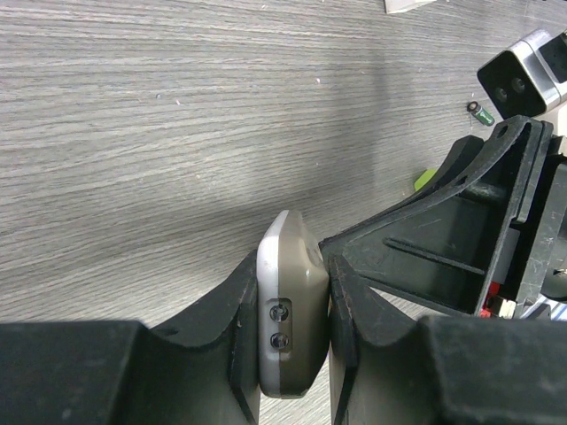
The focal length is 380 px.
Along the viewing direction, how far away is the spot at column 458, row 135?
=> About 35.7 cm.
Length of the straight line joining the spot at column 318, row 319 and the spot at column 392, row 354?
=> About 6.5 cm.
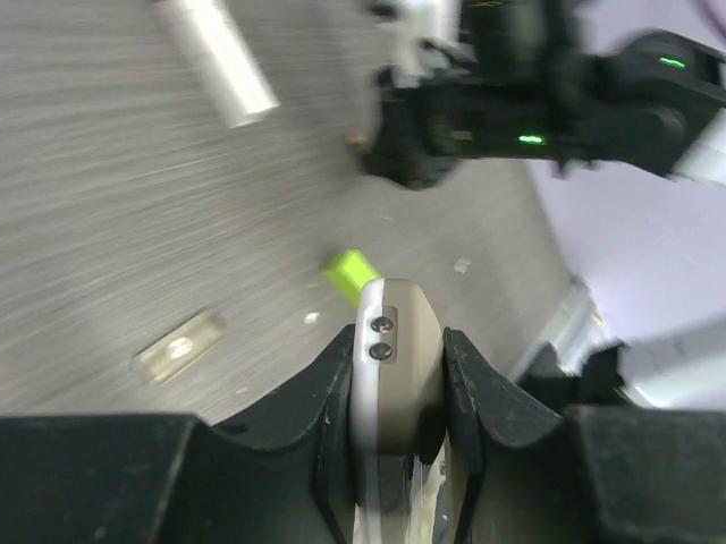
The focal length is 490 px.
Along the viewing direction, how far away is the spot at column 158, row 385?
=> About 31.2 cm.
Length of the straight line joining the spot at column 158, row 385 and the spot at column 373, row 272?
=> About 21.7 cm.
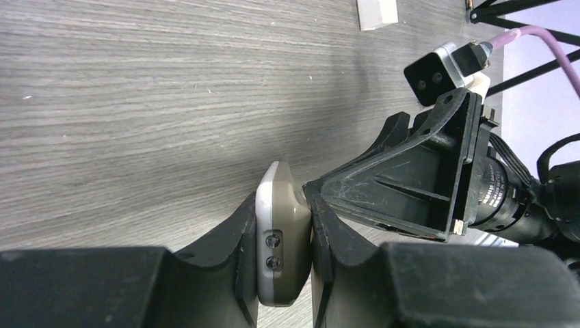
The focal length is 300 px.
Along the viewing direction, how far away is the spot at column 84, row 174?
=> About 15.3 cm.
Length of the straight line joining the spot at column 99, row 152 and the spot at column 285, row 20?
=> About 16.5 cm.
